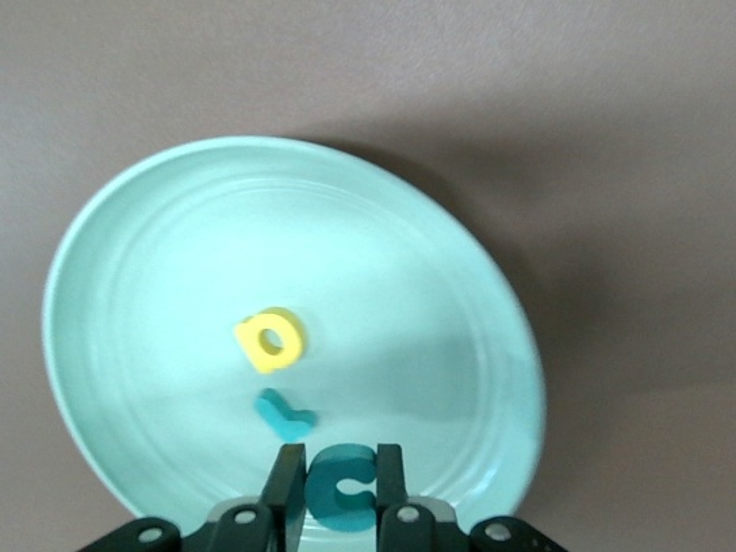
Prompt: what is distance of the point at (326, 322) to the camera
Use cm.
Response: around 21.0 cm

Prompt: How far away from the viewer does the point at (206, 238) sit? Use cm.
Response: around 20.6 cm

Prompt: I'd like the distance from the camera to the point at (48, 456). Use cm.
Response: around 27.3 cm

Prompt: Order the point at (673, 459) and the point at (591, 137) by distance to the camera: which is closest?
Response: the point at (591, 137)

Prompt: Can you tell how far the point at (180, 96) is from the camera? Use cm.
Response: around 19.6 cm

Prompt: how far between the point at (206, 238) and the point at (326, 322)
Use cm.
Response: around 5.8 cm

